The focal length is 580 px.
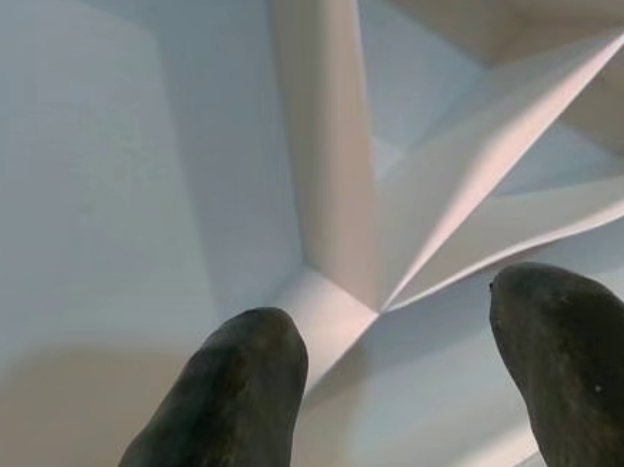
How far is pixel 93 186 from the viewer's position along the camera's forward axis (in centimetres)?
10.7

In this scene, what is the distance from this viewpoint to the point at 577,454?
6.6 cm

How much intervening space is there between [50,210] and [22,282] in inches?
0.54

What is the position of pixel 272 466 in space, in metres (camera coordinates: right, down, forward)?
(-0.005, 0.031, 0.077)

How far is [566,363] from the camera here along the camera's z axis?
69 millimetres

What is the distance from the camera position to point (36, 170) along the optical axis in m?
0.101

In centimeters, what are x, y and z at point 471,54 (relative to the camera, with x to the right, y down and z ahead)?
(4.0, -4.5, 14.5)

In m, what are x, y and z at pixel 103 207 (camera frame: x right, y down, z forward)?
(-0.038, -0.005, 0.109)

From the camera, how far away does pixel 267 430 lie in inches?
3.00

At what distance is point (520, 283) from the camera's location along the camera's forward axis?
0.087 m

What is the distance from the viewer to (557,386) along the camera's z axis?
0.231ft

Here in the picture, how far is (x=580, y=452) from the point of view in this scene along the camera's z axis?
6.5 centimetres

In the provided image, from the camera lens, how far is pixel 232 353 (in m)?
0.077

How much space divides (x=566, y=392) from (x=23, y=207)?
9.0 cm
